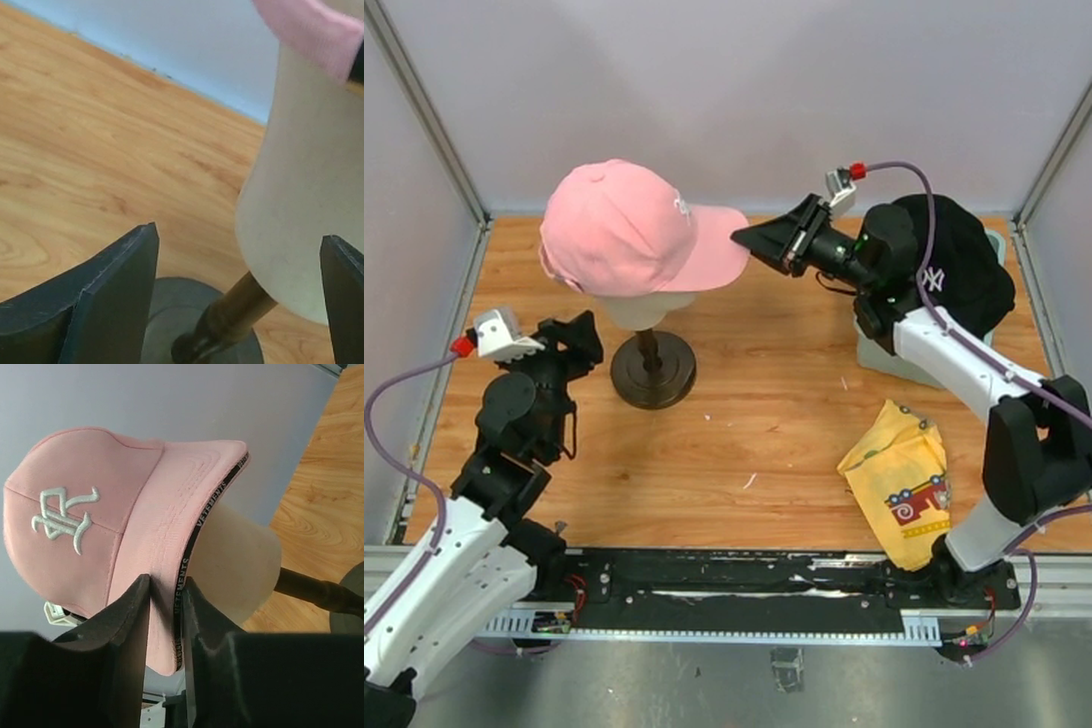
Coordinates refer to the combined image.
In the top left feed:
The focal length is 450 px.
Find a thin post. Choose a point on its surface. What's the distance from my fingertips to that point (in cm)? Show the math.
Where the fingertips would meet: at (237, 242), depth ≈ 14.9 cm
Thin post: at (234, 316), depth ≈ 31.0 cm
Forward = object depth - fingertip depth = 31.0 - 14.9 = 16.1 cm
Right of the fingertips ≈ -0.3 cm
Down from the fingertips ≈ 7.1 cm
Distance = √(forward² + right² + down²) = √(16.1² + (-0.3)² + 7.1²) = 17.6 cm
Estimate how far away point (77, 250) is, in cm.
41.8
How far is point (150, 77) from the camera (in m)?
0.626
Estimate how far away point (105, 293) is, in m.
0.094
